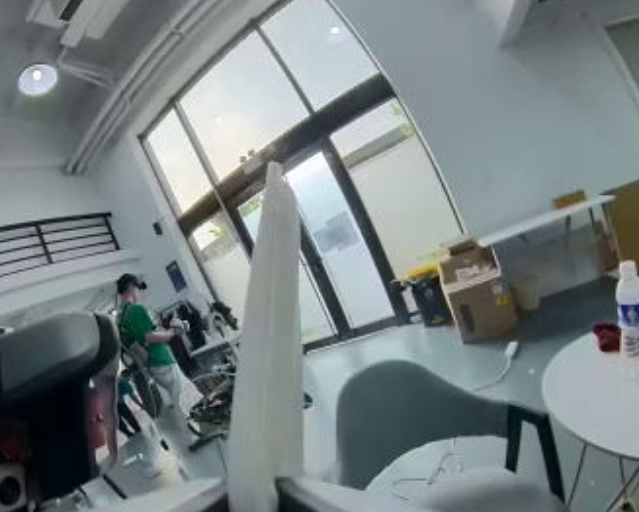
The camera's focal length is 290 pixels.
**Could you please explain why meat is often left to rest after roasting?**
Resting lets the juices settle back through the meat, so less is lost when it is carved.

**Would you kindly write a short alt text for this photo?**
A tilted view of a bright room with tall windows, a grey seat, a round table and a person in a green top.

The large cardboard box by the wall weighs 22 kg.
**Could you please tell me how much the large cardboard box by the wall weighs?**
22 kg

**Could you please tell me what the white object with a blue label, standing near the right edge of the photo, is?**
A plastic bottle

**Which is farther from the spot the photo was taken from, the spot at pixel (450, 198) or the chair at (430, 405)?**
The spot at pixel (450, 198), it's more distant.

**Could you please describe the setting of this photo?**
It is an indoor space with white walls, a pale grey floor and large glass doors and windows.

